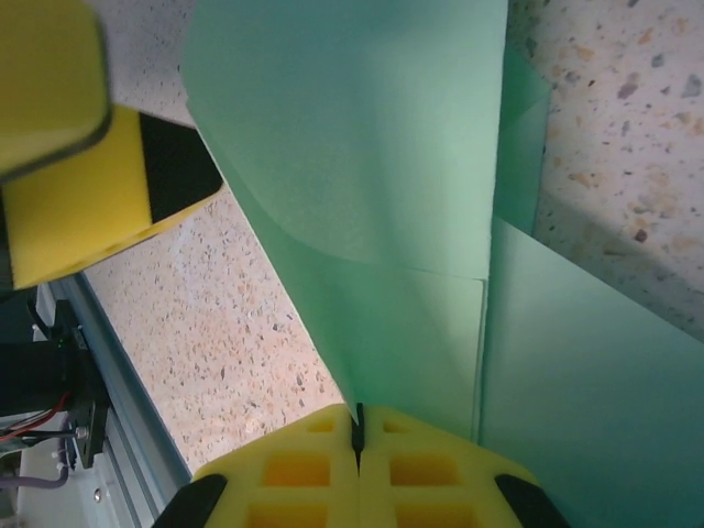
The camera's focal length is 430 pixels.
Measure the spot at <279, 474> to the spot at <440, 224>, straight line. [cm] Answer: I'd say 5.8 cm.
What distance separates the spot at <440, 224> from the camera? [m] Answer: The depth is 0.094 m.
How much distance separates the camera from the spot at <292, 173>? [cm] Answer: Somewhere near 11.3 cm.
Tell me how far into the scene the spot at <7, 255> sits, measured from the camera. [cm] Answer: It's 10.3 cm away.
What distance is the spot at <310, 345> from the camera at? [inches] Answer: It's about 5.8 in away.
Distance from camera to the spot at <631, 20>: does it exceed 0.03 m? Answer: yep
